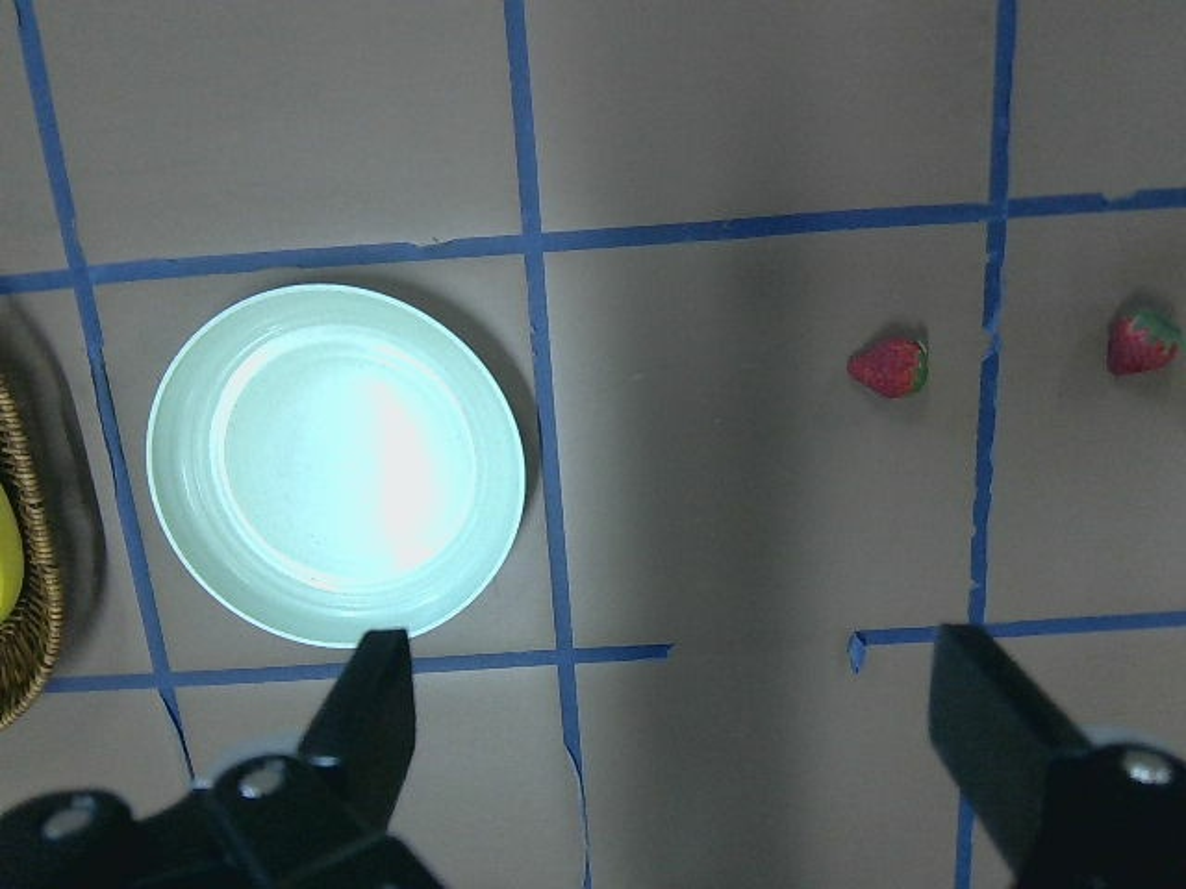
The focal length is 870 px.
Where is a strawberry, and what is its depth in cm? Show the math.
Location: (892, 365)
Edges: (847, 367), (927, 367)
Apparent size = 927 - 847 = 80 px
Real size: about 3.9 cm
Distance from the camera = focal length * real size / apparent size = 870 * 3.9 / 80 = 42.4 cm
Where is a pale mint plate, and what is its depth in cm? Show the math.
Location: (336, 449)
Edges: (149, 465), (523, 465)
Apparent size = 523 - 149 = 374 px
Real size: about 19.5 cm
Distance from the camera = focal length * real size / apparent size = 870 * 19.5 / 374 = 45.4 cm
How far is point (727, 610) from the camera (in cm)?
49.8
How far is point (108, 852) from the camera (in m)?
0.090
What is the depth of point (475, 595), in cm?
46.9
